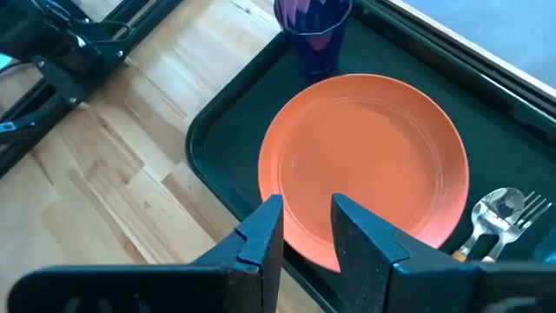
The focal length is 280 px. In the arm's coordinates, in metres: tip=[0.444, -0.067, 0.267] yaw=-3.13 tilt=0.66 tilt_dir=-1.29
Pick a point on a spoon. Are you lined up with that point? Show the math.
Spoon: at (496, 207)
Where the gripper would land, going straight down: (333, 227)
Offset right in the picture ≈ 0.195 m
Offset up in the picture ≈ 0.023 m
Picture right, in the arm's axes = (cos(yaw), sin(yaw)) = (cos(-3.13), sin(-3.13)) = (-1.000, -0.012)
Picture up, in the arm's axes = (-sin(yaw), cos(yaw)) = (0.012, -1.000)
Move = offset right * picture right + offset up * picture up = 0.195 * (-1.000, -0.012) + 0.023 * (0.012, -1.000) = (-0.195, -0.025) m
Target = tip + move = (0.444, -0.067) + (-0.195, -0.025) = (0.249, -0.092) m
Distance to move = sqrt((-0.195)^2 + (-0.025)^2) = 0.197 m
Lined up (within 0.02 m)? 0.197 >= 0.02, so no
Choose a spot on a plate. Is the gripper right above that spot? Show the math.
Plate: at (365, 165)
Where the gripper would land, going straight down: (333, 227)
Offset right in the picture ≈ 0.045 m
Offset up in the picture ≈ 0.080 m
Picture right, in the arm's axes = (cos(yaw), sin(yaw)) = (cos(-3.13), sin(-3.13)) = (-1.000, -0.012)
Picture up, in the arm's axes = (-sin(yaw), cos(yaw)) = (0.012, -1.000)
Move = offset right * picture right + offset up * picture up = 0.045 * (-1.000, -0.012) + 0.080 * (0.012, -1.000) = (-0.044, -0.081) m
Target = tip + move = (0.444, -0.067) + (-0.044, -0.081) = (0.400, -0.148) m
Distance to move = sqrt((-0.044)^2 + (-0.081)^2) = 0.092 m
Lined up (within 0.02 m)? 0.092 >= 0.02, so no
